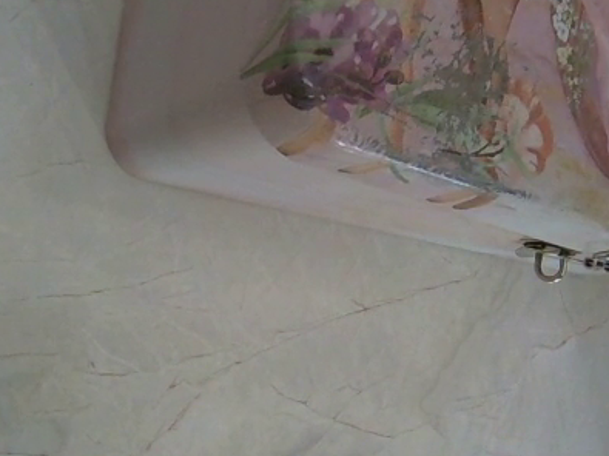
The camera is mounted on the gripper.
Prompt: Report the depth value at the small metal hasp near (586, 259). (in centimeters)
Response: It's 17.3 cm away.

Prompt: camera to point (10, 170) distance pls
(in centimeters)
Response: It's 14.5 cm away.

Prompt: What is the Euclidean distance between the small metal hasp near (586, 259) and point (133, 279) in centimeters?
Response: Just about 12.5 cm.

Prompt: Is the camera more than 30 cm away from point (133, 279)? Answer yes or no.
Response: No

